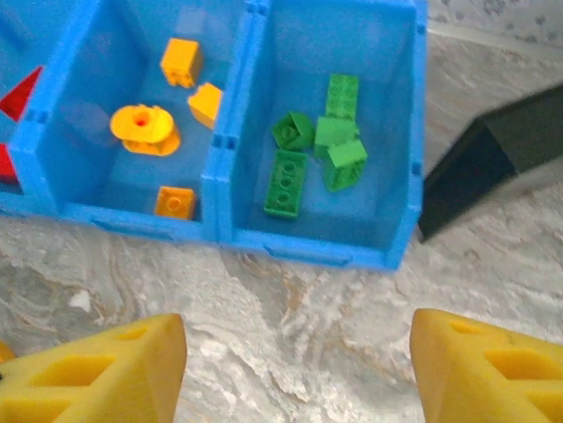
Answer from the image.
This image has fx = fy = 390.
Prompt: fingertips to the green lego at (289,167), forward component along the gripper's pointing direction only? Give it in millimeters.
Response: Still 295 mm.

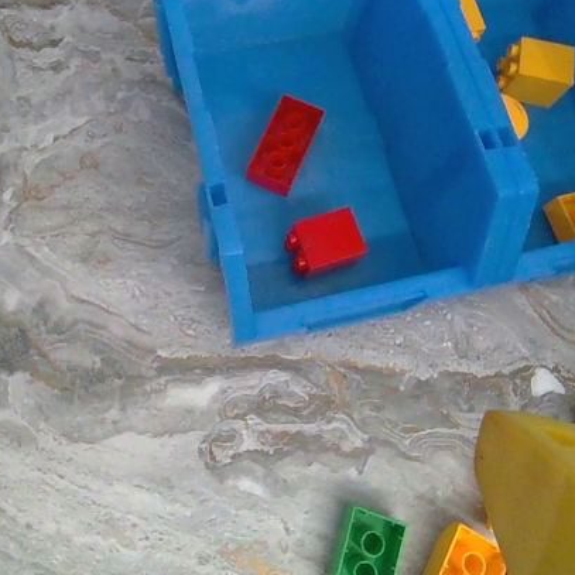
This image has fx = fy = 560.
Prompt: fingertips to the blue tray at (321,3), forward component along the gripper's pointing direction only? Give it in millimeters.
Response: Still 360 mm.

